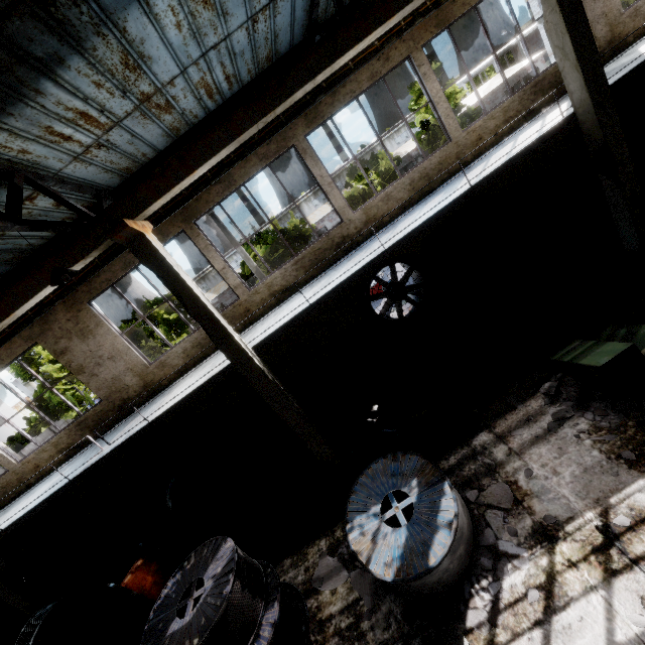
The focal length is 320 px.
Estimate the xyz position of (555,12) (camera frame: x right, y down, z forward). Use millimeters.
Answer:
(4815, -6396, 6656)

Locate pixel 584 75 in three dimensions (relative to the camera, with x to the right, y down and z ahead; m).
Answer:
(5.64, -5.33, 6.95)

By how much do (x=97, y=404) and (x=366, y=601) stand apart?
32.5 ft

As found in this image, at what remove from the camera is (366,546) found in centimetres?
545

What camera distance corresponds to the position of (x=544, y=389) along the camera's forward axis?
680 cm

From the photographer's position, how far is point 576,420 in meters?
6.03

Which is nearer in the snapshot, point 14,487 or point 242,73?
point 242,73

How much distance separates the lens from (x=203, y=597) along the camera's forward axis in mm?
5660

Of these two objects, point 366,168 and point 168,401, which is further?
point 366,168

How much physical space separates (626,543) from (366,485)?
148 inches

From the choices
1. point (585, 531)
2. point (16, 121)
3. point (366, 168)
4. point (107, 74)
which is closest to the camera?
point (585, 531)

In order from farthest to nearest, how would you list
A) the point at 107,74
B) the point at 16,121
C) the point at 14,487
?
the point at 14,487 > the point at 107,74 > the point at 16,121

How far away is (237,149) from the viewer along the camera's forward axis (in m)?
9.11

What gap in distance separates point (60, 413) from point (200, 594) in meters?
29.4

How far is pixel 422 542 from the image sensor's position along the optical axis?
5008 millimetres

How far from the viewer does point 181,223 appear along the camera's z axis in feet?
31.2

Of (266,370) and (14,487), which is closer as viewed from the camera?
(266,370)

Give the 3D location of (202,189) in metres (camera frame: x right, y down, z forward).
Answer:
(-3.47, -3.81, 9.28)

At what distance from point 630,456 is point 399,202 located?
8.16m

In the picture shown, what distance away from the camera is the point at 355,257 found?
30.8 ft

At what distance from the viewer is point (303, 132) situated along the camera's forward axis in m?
9.29

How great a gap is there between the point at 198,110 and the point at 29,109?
4.19 meters

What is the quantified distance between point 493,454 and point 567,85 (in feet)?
27.5
